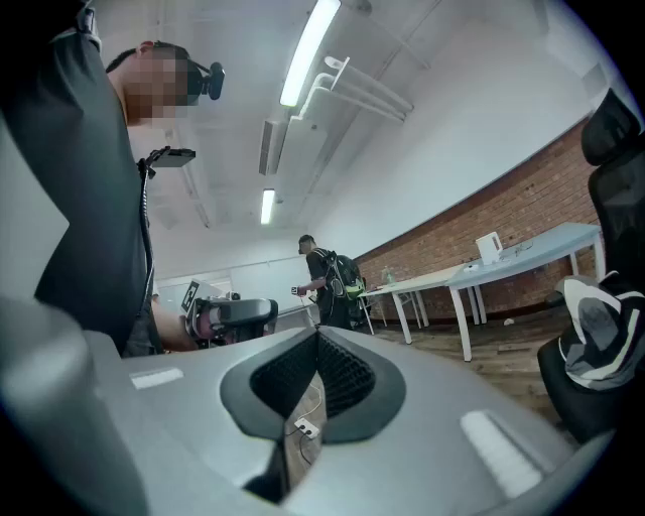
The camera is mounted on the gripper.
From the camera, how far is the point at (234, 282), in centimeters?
349.8

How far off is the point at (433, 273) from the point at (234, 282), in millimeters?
4097

